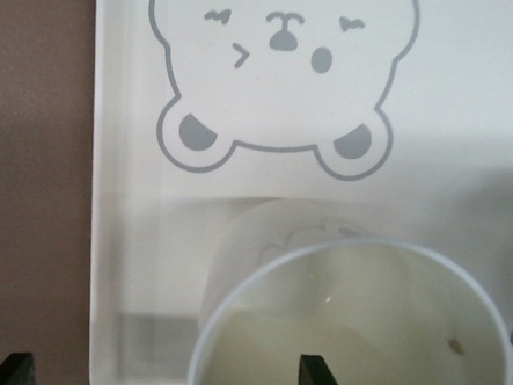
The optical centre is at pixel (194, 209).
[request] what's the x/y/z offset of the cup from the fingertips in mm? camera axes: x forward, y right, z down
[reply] (-3, 87, -18)
